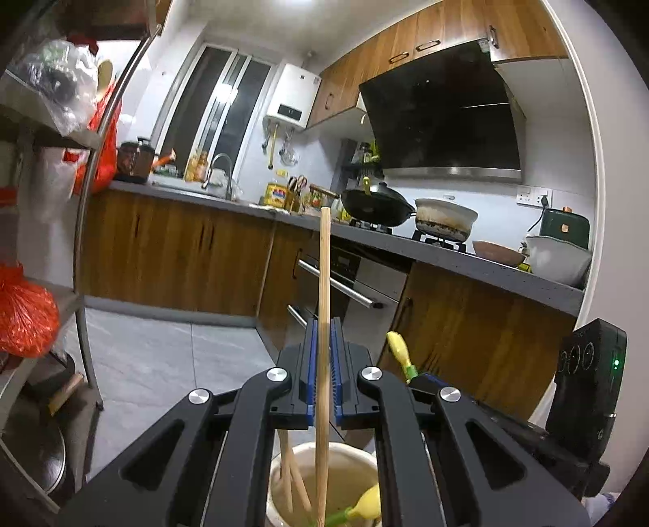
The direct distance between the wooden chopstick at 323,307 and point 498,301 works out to 43.3 centimeters.
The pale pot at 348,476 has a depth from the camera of 12.3 centimeters.
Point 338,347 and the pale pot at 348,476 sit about 11.3 centimeters from each other.
